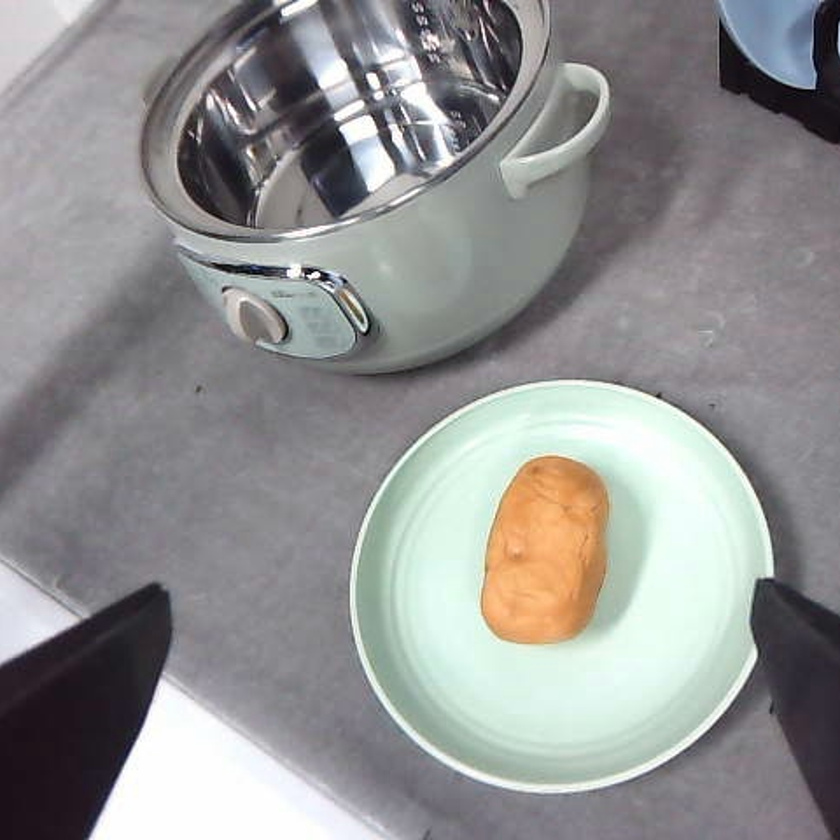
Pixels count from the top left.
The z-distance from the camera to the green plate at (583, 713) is 35.3 centimeters.
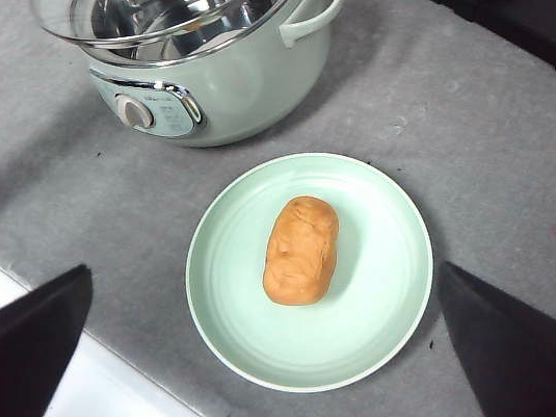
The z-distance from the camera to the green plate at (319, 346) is 35.7 centimeters.
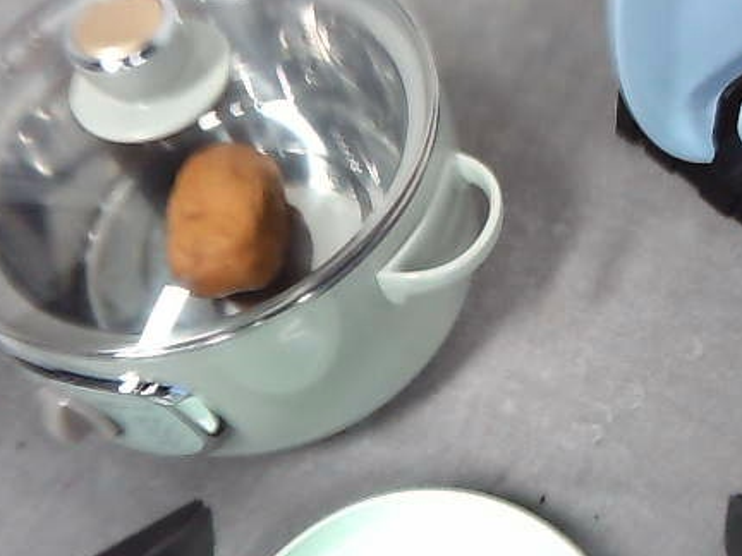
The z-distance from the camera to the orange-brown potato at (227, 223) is 37.7 centimeters.
